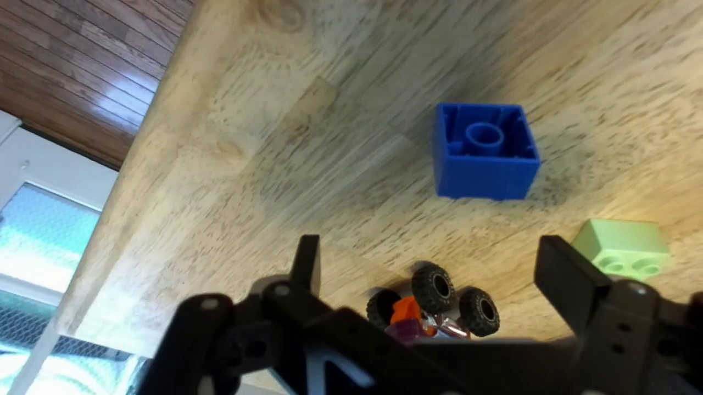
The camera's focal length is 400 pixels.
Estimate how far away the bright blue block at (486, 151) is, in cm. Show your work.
True size ≈ 3.5 cm
Edge pixels: (485, 198), (488, 104)
Size in the image = √((488 - 485)² + (198 - 104)²) = 94 px
Depth = focal length × true size / size in the image = 400 × 3.5 / 94 = 14.9 cm
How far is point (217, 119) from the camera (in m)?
0.169
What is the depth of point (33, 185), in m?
1.396
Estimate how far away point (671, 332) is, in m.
0.112
